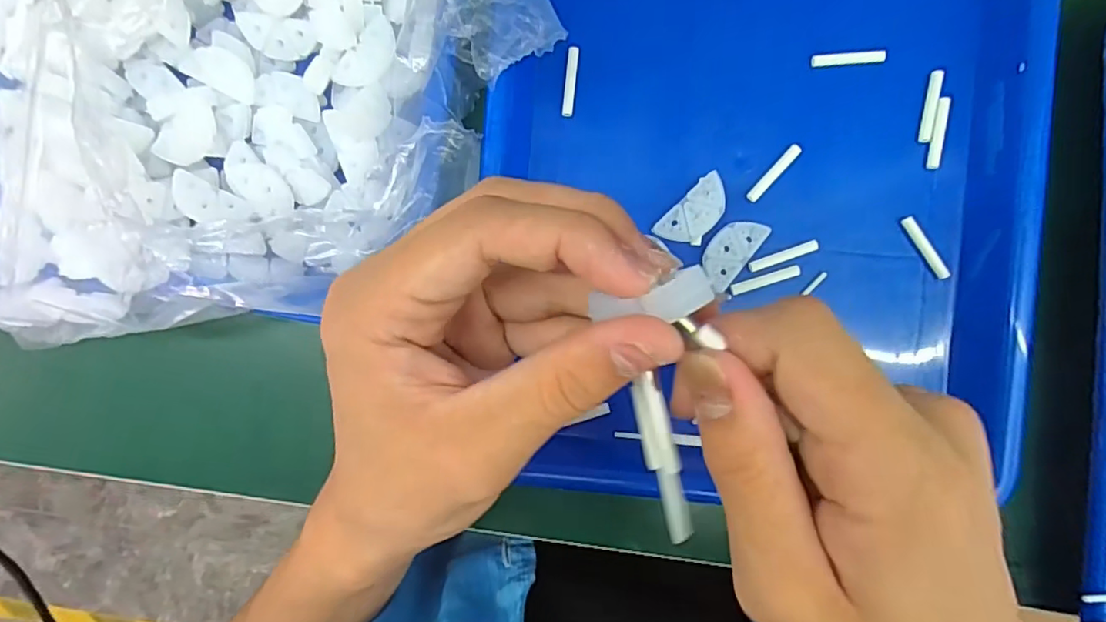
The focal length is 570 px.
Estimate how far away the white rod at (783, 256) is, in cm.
27.8
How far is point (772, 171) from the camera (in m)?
0.278
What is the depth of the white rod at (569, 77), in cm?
28.8
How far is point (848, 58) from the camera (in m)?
0.274
